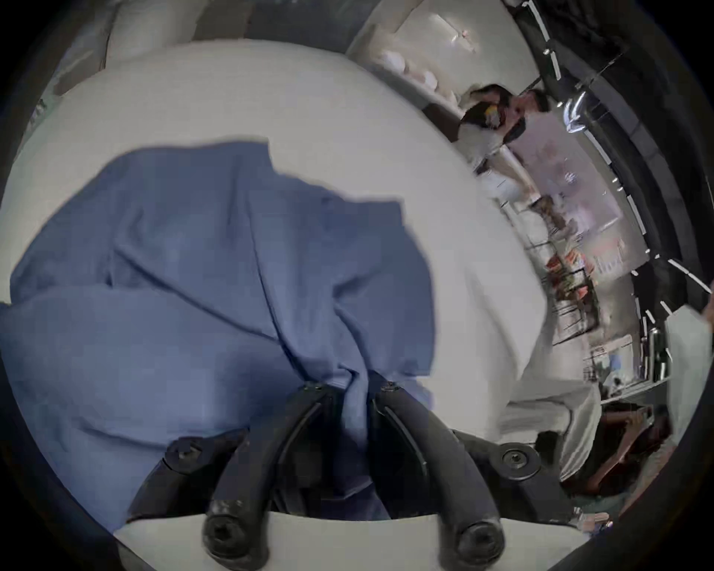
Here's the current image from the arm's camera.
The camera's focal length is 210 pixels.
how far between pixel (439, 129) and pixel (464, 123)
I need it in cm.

20.6 centimeters.

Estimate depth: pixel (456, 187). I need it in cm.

37.2 centimeters.

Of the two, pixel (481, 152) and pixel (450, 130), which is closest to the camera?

Pixel (481, 152).

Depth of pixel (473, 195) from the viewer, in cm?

40.7 centimeters.

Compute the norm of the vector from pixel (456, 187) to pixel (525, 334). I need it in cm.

31.9 centimeters.

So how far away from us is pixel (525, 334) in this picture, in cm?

30.9 centimeters.

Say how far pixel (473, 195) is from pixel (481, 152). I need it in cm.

101.0 centimeters.

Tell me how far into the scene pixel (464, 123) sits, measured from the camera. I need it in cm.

112.0 centimeters.

